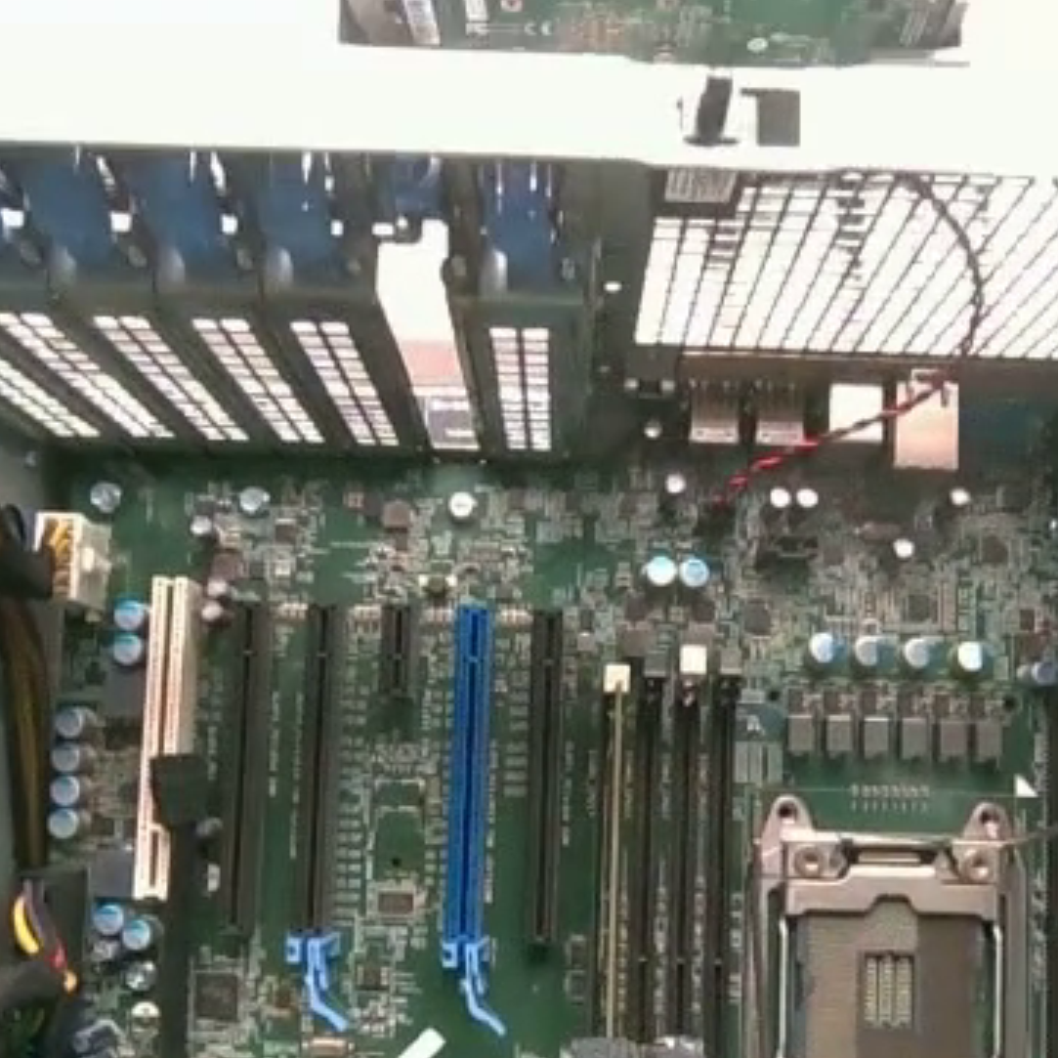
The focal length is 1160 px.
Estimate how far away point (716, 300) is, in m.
0.265
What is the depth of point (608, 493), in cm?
32.8
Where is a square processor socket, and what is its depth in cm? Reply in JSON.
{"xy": [892, 942], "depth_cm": 31.5}
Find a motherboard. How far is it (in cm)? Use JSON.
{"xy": [637, 751], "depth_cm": 31.8}
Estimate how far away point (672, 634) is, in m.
0.324
